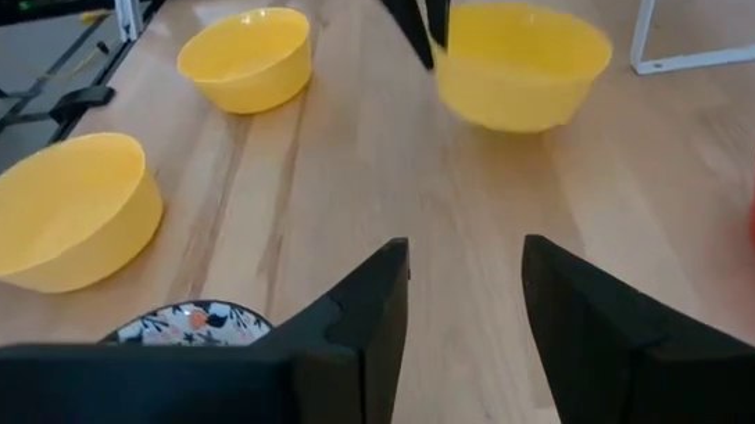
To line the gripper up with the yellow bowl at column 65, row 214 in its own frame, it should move 28 centimetres left and 9 centimetres down.
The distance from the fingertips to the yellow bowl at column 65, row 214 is 36 centimetres.
